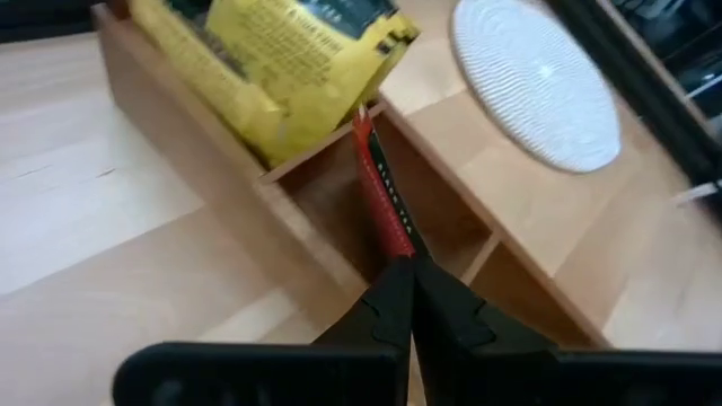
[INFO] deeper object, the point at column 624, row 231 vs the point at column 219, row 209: The point at column 624, row 231.
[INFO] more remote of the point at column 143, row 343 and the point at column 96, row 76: The point at column 96, row 76.
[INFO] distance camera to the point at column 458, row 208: 0.162 m.
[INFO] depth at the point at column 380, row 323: 0.065 m.
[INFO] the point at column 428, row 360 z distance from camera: 0.080 m.
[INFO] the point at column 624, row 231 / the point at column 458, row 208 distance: 0.216 m.
